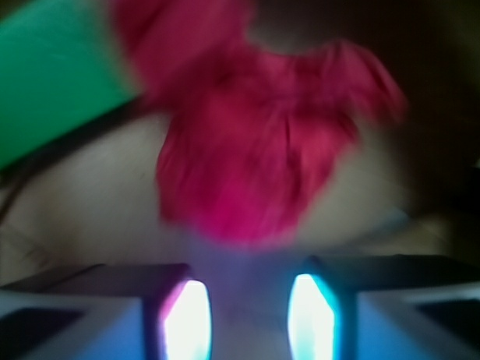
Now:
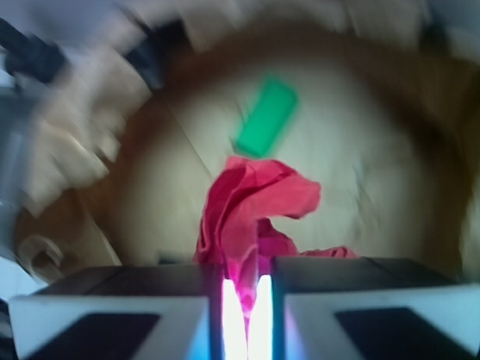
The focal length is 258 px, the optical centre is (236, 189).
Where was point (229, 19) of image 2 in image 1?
out of view
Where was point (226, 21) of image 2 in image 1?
out of view
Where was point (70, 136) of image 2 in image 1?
out of view
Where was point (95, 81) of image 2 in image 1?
out of view
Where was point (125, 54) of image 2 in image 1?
out of view
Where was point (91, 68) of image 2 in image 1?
out of view
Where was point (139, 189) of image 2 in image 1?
out of view
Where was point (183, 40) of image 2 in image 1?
out of view
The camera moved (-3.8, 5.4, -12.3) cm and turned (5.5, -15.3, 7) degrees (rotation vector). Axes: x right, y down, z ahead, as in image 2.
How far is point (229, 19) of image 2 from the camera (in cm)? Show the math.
In image 1: out of view, so can't triangulate
Estimated depth ≈ 13.7 cm
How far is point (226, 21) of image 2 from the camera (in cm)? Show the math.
In image 1: out of view, so can't triangulate
Estimated depth ≈ 13.7 cm
